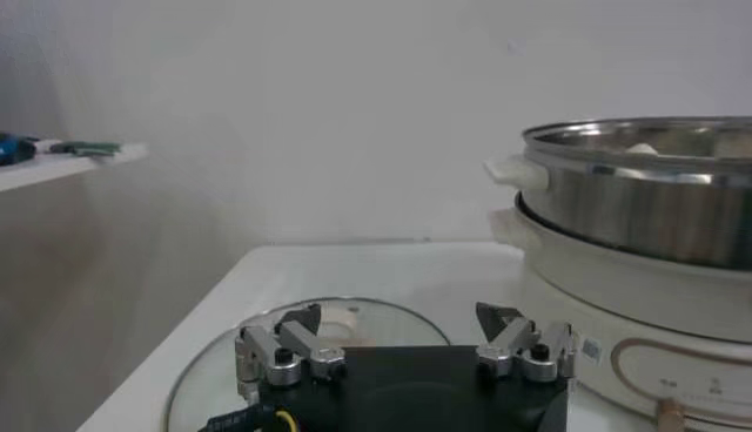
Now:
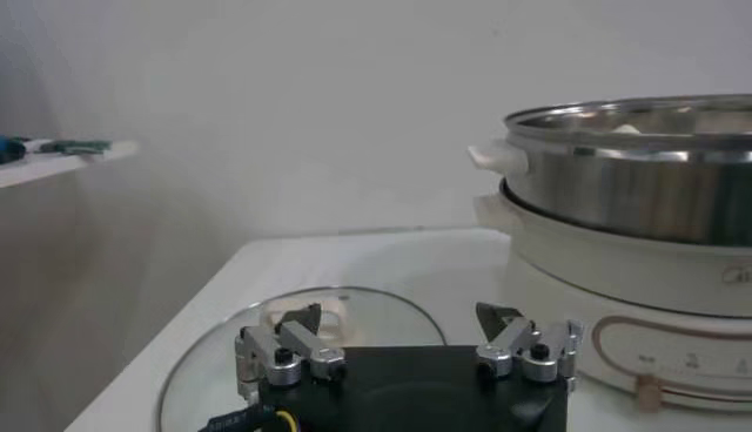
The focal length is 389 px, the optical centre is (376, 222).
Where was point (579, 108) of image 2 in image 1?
[596, 125]
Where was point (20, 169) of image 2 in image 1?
[31, 170]
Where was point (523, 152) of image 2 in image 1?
[543, 168]
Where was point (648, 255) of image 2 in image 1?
[671, 277]
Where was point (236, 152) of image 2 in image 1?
[245, 157]
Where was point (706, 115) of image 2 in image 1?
[725, 137]
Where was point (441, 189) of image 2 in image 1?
[449, 201]
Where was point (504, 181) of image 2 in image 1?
[520, 196]
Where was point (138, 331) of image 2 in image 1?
[137, 335]
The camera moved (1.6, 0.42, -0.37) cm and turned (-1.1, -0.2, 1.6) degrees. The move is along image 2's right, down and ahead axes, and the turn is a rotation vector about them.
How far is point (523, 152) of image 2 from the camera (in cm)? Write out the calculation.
In image 1: (543, 168)
Lens distortion: small
With the camera's turn undone = (543, 168) rotated by (1.1, 0.2, -1.6) degrees = (543, 156)
Disparity in x = 543 - 523 = 20 px
Pixels from centre = 543 - 376 = 167 px
Depth = (focal length * move right - pixels from centre * move ahead) / disparity = (389 * 1.6 - 167 * (-0.37)) / 20 = (622.4 - (-61.79)) / 20 = 684.19 / 20 = 34.2 cm
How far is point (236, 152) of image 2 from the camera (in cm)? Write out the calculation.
In image 1: (245, 157)
Lens distortion: small
With the camera's turn undone = (245, 157) rotated by (1.1, 0.2, -1.6) degrees = (244, 153)
Disparity in x = 244 - 236 = 8 px, too small to triangulate
Estimated depth ~ 69.5 cm
